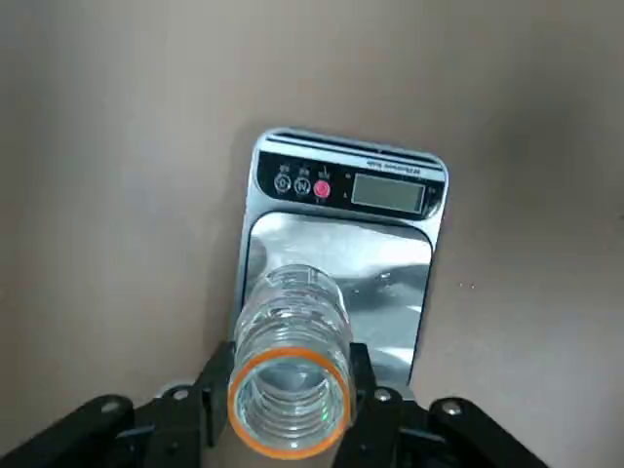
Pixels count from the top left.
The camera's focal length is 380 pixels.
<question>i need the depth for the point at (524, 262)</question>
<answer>It's 32.4 centimetres away.</answer>
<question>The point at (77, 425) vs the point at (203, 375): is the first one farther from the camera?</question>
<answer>No.</answer>
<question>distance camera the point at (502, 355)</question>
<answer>Looks like 33.7 centimetres.</answer>
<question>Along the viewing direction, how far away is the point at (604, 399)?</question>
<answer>Estimated at 35.5 centimetres.</answer>
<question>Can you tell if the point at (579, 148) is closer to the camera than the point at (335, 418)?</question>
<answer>No.</answer>
